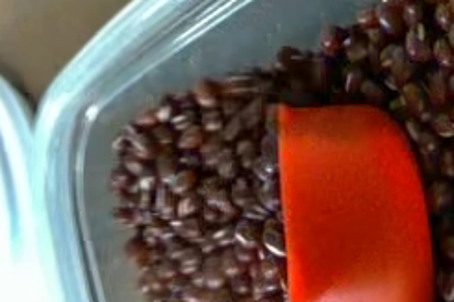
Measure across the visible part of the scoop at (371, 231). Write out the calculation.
Actual size ≈ 2.7 cm
Opposite edges: (286, 238), (426, 227)
Size in pixels = √((426 − 286)² + (238 − 227)²) = 140 px
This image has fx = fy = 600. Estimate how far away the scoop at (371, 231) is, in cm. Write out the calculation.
Depth = focal length × actual size ÷ size in pixels = 600 × 2.7 ÷ 140 = 11.6 cm
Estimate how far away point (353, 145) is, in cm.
11.8
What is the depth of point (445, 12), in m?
0.106
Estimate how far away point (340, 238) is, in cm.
11.2
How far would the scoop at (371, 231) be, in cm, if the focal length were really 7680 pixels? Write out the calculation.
Depth = focal length × actual size ÷ size in pixels = 7680 × 2.7 ÷ 140 = 148.1 cm
